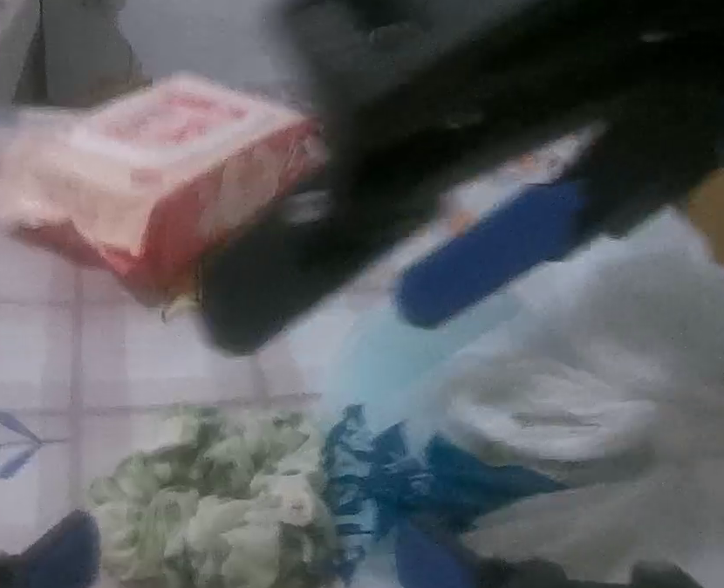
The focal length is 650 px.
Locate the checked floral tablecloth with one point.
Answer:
(84, 378)

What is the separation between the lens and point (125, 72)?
5.685ft

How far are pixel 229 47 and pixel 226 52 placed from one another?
0.02 metres

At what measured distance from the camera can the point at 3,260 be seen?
0.30 m

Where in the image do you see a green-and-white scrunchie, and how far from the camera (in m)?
(219, 513), 0.188 m

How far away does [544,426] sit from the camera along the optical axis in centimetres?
19.1

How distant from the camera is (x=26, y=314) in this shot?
278 millimetres

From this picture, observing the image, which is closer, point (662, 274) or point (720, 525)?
point (720, 525)

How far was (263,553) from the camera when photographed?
0.615 ft

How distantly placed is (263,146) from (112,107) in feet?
0.32

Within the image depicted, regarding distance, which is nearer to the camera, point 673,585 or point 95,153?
point 673,585

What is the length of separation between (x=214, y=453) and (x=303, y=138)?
10.11 inches

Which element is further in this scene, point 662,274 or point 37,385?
point 37,385

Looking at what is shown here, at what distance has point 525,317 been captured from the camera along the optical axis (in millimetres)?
215

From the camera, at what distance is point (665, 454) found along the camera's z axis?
0.17m

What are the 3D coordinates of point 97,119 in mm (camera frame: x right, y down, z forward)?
(-148, -104, 344)

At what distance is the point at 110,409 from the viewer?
0.25 metres

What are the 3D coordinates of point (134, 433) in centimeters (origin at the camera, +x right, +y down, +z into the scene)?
(-8.8, 5.4, 24.0)

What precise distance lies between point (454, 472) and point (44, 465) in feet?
0.49
